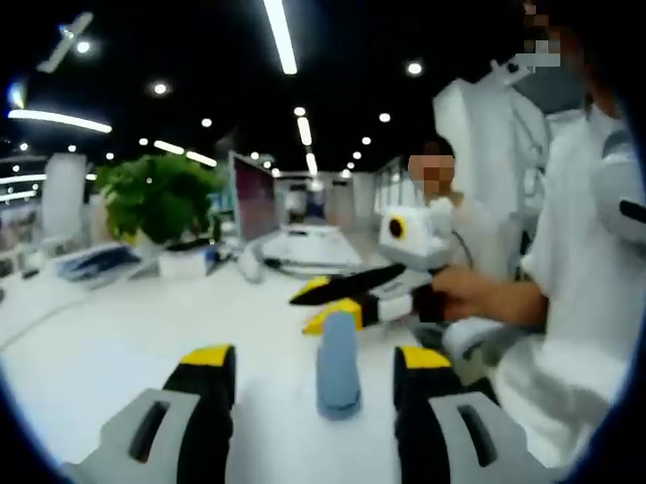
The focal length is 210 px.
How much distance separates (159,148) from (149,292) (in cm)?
529.1

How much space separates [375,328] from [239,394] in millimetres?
155

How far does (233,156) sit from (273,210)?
306 millimetres

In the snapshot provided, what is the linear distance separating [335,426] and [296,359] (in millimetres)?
76

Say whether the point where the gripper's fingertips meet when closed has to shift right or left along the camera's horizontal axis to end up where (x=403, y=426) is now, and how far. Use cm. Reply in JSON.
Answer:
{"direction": "right", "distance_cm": 3.3}

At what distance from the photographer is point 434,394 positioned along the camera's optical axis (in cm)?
6.1

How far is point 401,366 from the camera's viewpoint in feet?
0.290

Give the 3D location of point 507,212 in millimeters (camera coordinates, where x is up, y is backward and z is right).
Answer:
(388, -1591, 1893)

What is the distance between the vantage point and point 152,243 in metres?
0.333

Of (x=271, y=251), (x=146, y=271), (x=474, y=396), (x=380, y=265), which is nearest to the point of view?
(x=474, y=396)

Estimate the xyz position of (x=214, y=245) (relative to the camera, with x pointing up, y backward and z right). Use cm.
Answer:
(1.0, -42.1, -23.2)

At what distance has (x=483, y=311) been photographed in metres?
0.197

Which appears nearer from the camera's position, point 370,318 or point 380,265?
point 370,318

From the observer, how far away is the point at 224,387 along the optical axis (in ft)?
0.232

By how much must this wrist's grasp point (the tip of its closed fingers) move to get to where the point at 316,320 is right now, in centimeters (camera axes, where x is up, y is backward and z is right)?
(-0.8, -4.8, -0.3)

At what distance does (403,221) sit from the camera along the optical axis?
0.701 ft

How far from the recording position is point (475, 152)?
171.9 cm

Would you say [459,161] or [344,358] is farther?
[459,161]

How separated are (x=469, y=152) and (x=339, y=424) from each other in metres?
2.594

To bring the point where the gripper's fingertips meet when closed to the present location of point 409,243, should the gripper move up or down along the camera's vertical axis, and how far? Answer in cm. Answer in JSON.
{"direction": "up", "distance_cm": 5.7}

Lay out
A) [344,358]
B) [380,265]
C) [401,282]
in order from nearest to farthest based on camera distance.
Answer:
[344,358] < [401,282] < [380,265]

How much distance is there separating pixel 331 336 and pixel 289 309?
0.142 metres

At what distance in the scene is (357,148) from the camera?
504.4 cm

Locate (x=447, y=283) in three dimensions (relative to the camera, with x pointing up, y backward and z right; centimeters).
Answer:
(-3.7, -20.6, 13.6)

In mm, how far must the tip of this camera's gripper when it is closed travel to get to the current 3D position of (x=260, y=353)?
81

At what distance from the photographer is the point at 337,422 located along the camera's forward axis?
0.329 ft

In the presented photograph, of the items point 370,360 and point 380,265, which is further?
point 380,265
